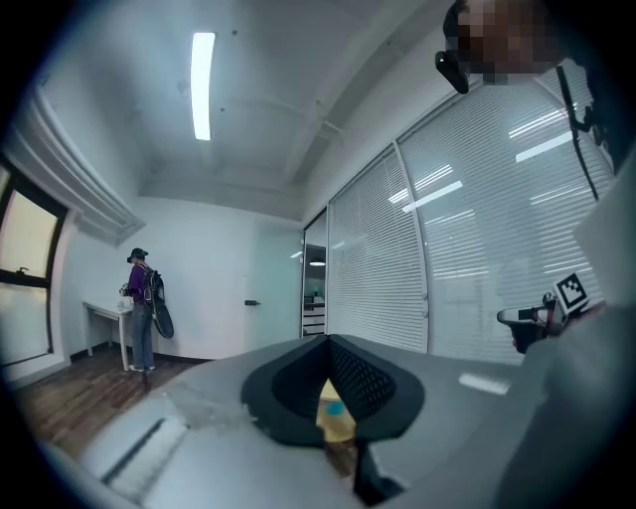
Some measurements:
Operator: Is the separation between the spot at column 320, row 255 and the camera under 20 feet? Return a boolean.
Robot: True
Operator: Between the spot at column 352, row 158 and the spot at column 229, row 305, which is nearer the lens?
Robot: The spot at column 352, row 158
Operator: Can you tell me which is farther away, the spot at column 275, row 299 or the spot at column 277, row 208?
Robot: The spot at column 277, row 208
